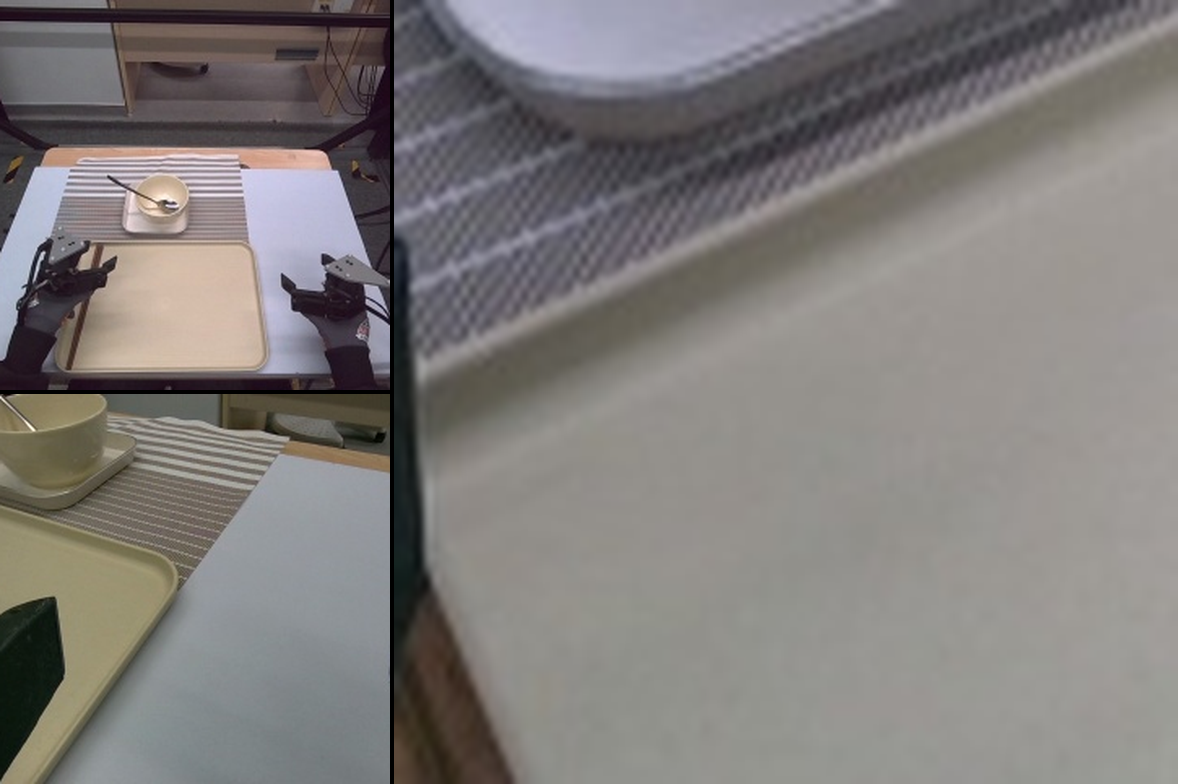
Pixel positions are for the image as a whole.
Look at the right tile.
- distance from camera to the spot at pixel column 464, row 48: 23.7 centimeters
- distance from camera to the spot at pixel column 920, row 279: 22.2 centimeters
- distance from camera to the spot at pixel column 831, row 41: 23.7 centimeters
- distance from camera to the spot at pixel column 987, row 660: 19.2 centimeters
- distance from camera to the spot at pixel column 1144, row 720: 18.8 centimeters
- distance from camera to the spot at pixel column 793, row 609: 19.5 centimeters
